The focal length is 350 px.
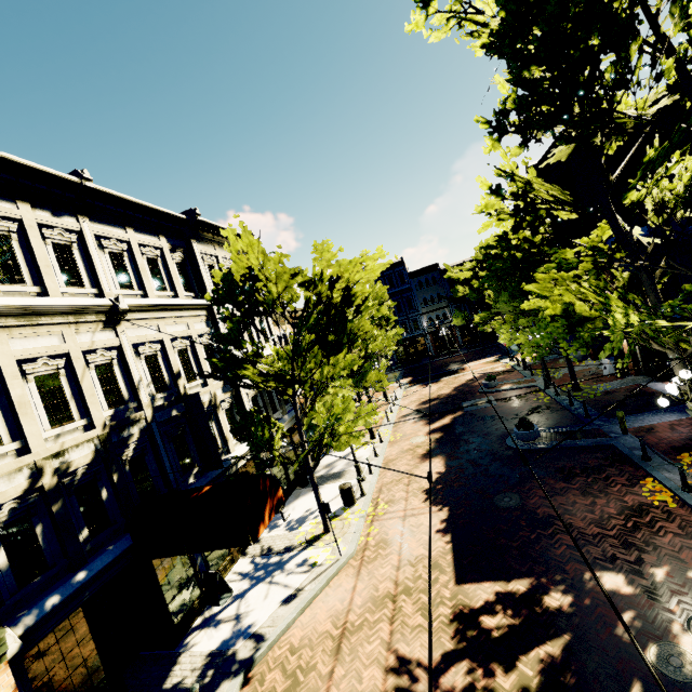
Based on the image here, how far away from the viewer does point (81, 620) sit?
8.09m

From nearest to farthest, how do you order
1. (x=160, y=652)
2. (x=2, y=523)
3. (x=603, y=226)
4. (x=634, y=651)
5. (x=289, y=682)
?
1. (x=634, y=651)
2. (x=2, y=523)
3. (x=289, y=682)
4. (x=160, y=652)
5. (x=603, y=226)

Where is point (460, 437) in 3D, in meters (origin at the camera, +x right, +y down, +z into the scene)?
(6.21, 4.98, 18.84)

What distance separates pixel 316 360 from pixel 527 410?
42.9ft

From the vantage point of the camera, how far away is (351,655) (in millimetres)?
8273

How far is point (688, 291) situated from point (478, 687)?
9.50 m

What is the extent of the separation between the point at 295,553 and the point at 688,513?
12038mm

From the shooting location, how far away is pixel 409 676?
7.41 m

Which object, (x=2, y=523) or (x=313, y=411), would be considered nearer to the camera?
(x=2, y=523)

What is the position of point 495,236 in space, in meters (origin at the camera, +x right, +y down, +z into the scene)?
(5.21, -3.82, 12.05)

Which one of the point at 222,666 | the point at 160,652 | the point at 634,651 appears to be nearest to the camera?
the point at 634,651

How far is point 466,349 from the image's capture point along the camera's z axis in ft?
148

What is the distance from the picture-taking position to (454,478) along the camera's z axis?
48.6ft

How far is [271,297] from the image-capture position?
12.0 metres

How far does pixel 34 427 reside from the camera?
26.9 ft

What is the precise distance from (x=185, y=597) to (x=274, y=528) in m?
4.63

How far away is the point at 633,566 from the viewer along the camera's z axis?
8.34m

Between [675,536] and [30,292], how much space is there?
17791mm

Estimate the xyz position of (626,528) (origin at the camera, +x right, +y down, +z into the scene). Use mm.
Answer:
(7704, 5002, 9500)

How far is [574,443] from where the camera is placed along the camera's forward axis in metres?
14.3

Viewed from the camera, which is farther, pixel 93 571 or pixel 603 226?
pixel 603 226

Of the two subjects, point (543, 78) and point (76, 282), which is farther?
point (76, 282)

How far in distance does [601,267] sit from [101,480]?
15.0m
